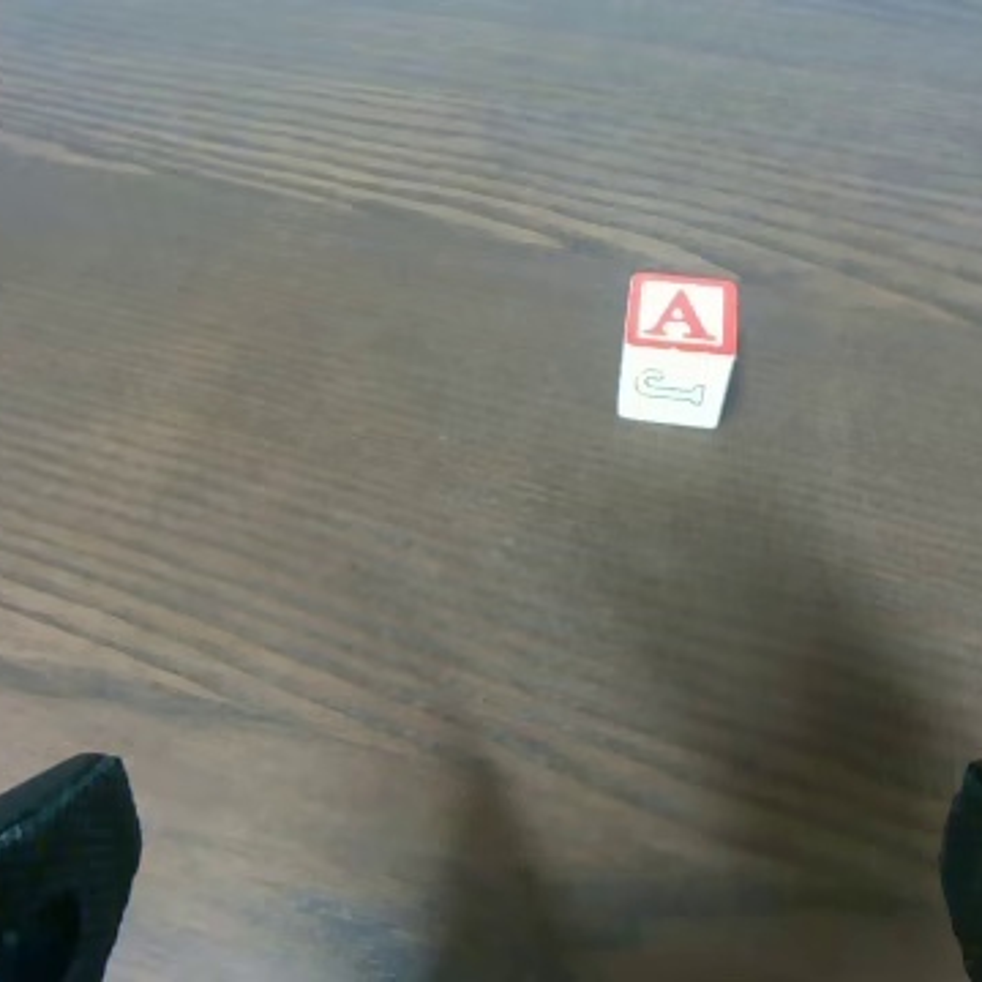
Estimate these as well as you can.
Please estimate the real-world length of the block at column 680, row 325, taking its longest visible dimension.
It measures roughly 4.1cm.

Give the depth of the block at column 680, row 325 relative to the camera.
It's about 24.0cm away.

How wide is the block at column 680, row 325 from the gripper's point of view?
The block at column 680, row 325: about 2.9cm.

